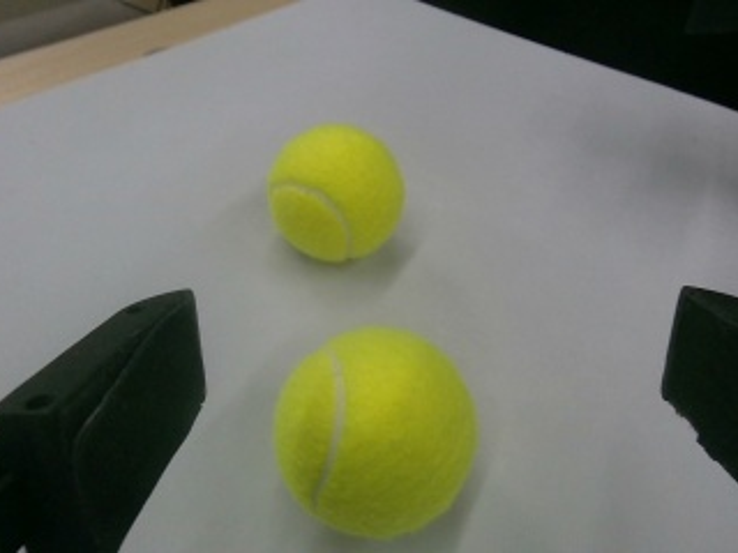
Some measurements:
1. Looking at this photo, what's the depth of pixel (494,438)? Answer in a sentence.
From where the picture was taken, pixel (494,438) is about 20.6 cm away.
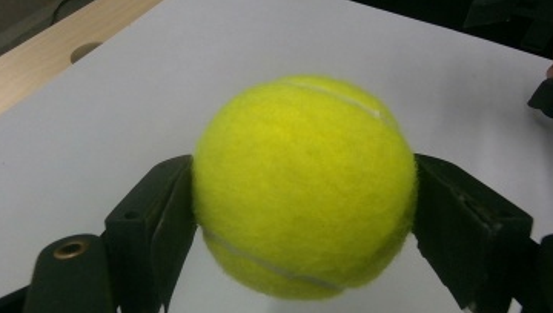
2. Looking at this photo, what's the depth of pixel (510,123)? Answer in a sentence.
From where the picture was taken, pixel (510,123) is about 34.5 cm away.
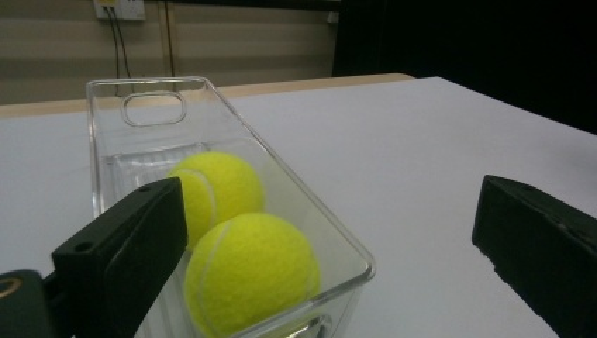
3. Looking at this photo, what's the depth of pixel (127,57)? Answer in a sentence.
From where the picture was taken, pixel (127,57) is about 129.2 cm away.
